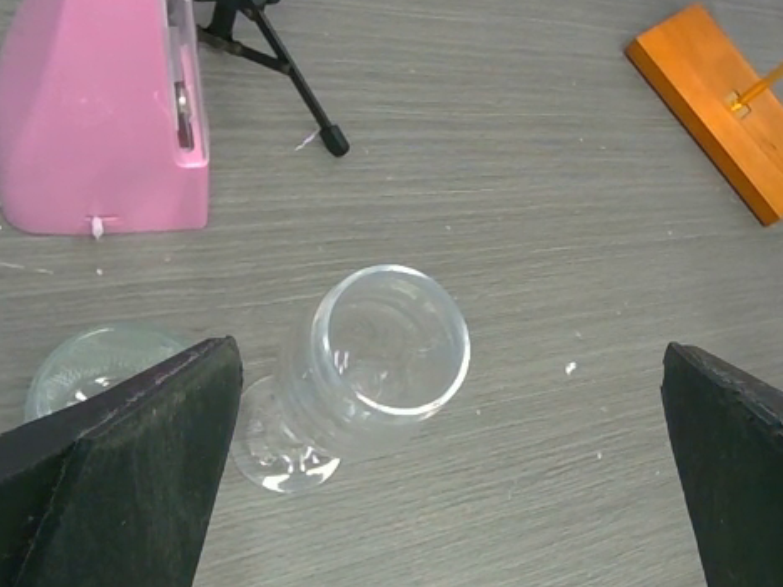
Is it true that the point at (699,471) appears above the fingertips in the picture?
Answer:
No
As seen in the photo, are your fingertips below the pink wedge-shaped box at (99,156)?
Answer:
Yes
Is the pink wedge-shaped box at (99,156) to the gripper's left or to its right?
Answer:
Left
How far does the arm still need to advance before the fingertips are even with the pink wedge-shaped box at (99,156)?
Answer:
About 186 millimeters
